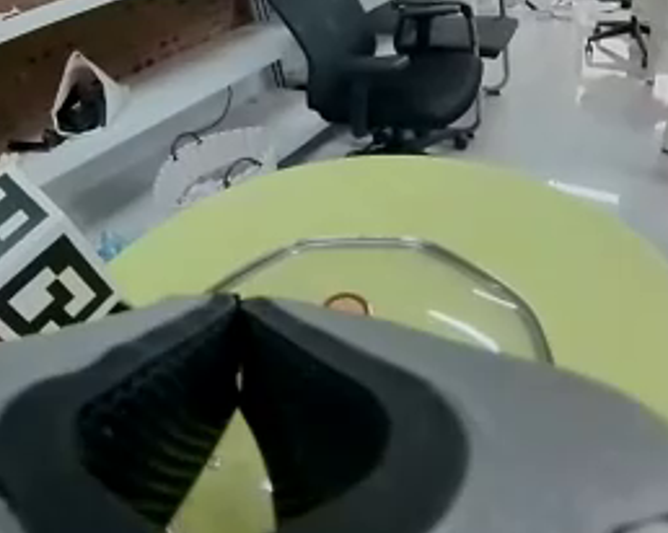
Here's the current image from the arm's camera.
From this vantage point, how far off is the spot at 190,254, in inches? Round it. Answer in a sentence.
Looking through the camera, the spot at 190,254 is about 17 inches away.
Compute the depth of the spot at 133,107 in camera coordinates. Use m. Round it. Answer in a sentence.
Measured from the camera, the spot at 133,107 is 1.15 metres away.
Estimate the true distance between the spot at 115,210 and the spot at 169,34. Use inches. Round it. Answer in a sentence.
As the crow flies, the spot at 115,210 to the spot at 169,34 is 37 inches.
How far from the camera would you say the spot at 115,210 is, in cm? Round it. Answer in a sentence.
In camera coordinates, the spot at 115,210 has a depth of 152 centimetres.
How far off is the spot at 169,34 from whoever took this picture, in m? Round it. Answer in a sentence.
The depth of the spot at 169,34 is 1.60 metres.
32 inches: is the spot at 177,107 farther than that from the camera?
Yes
